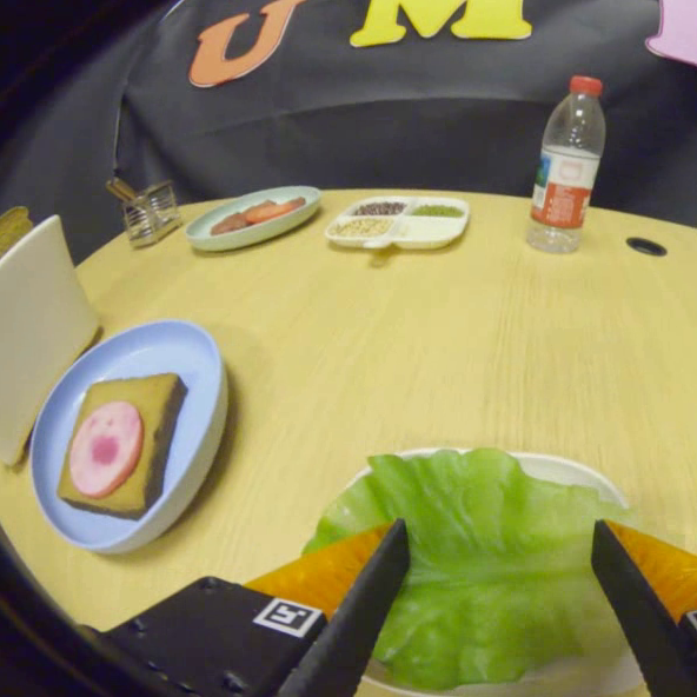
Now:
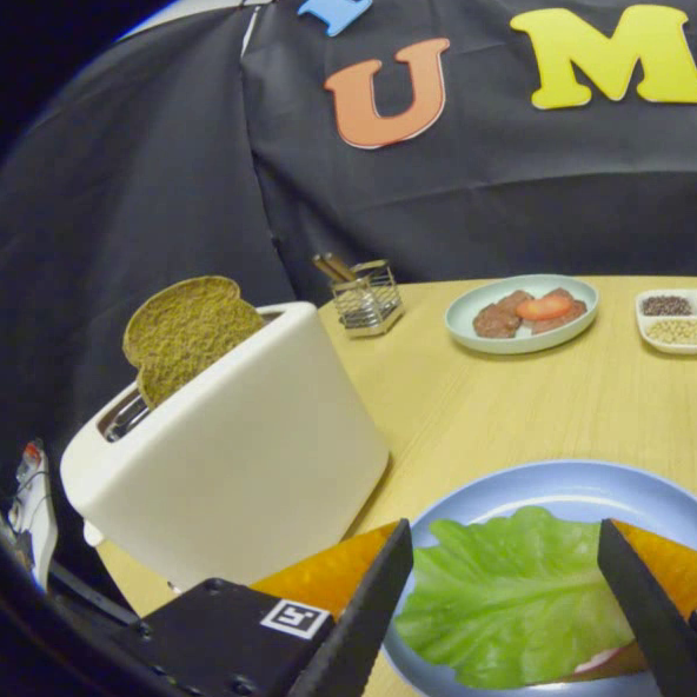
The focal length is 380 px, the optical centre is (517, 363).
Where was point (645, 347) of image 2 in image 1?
[328, 242]
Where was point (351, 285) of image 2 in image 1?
[135, 203]
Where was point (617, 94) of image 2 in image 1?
[430, 32]
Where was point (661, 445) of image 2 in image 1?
[264, 319]
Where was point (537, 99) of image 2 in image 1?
[355, 38]
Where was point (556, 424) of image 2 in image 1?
[209, 304]
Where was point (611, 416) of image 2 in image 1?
[249, 297]
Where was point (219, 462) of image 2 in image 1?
out of view
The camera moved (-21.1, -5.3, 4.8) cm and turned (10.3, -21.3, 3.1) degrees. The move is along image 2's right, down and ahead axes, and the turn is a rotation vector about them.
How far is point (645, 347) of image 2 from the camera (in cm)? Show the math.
Same point in image 1: (328, 242)
Lens distortion: too large to triangulate
Depth ≈ 41.1 cm
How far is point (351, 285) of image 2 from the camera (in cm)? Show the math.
Same point in image 1: (135, 203)
Lens distortion: too large to triangulate
Depth ≈ 49.0 cm
